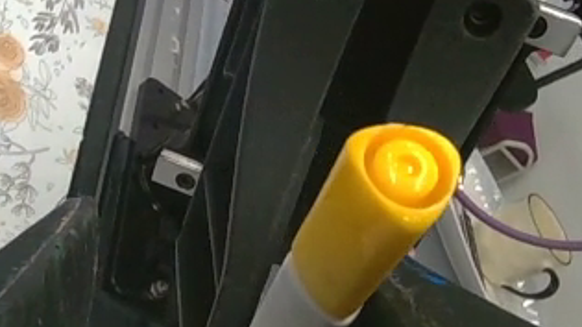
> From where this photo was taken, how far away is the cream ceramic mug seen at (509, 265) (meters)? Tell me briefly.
Roughly 0.826 meters.
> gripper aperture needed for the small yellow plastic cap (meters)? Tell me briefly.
Maybe 0.011 meters.
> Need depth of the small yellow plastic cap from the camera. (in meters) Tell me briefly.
The small yellow plastic cap sits about 0.072 meters away.
